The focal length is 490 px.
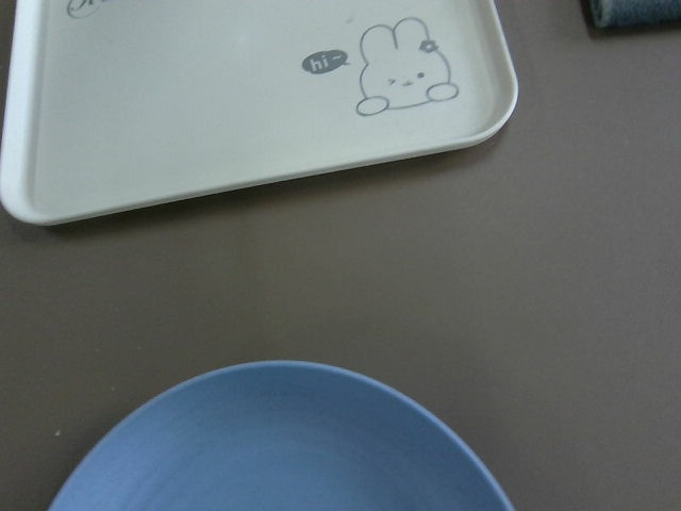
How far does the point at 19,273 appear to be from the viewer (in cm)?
28.6

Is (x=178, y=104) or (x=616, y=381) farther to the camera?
(x=178, y=104)

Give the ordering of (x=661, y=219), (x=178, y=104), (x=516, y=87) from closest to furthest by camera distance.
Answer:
(x=661, y=219)
(x=516, y=87)
(x=178, y=104)

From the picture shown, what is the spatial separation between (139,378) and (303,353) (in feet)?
0.287

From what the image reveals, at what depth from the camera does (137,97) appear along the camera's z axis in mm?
314

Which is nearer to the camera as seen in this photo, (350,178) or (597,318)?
(597,318)

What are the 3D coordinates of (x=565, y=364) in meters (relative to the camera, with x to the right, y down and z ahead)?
(0.106, 0.052, 0.232)

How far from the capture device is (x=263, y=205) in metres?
0.280

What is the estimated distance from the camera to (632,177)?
0.845ft

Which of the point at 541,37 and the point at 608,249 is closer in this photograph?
the point at 608,249

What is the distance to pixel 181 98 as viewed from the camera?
309 millimetres

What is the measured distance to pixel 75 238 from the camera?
289 millimetres

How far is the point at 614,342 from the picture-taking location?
0.233 metres

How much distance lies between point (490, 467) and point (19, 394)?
24.3 cm

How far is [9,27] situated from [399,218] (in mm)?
322

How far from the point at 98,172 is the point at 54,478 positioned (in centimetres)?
17.0

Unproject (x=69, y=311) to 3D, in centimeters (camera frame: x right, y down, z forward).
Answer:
(-15.2, 3.2, 27.4)

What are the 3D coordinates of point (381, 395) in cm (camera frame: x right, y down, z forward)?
(1.7, 6.2, 21.6)

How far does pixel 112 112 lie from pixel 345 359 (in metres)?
0.216

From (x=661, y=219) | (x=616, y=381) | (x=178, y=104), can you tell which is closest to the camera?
(x=616, y=381)

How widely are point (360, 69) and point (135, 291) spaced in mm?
184

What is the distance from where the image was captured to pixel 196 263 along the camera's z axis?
0.897ft

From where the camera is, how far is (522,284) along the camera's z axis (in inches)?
9.72
